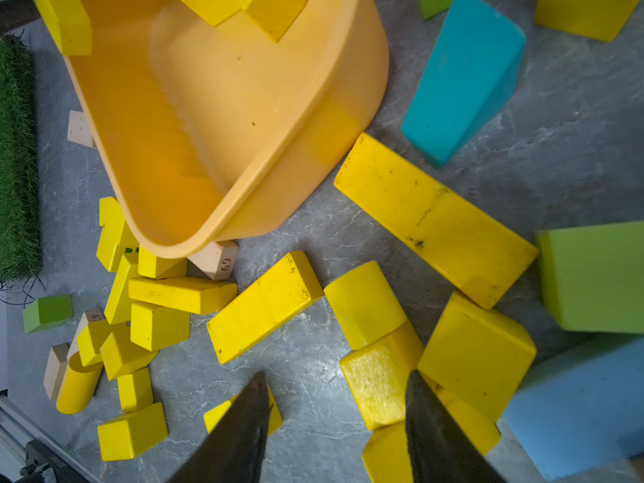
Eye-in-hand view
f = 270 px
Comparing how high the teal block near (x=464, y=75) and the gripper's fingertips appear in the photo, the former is higher.
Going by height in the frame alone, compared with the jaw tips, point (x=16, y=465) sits lower.
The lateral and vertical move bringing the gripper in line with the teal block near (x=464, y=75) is 4.8 cm to the right and 9.2 cm up.
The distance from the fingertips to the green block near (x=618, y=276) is 9.4 cm.
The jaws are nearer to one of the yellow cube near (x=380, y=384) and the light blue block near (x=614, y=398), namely the yellow cube.
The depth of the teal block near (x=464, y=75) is 10.1 cm.
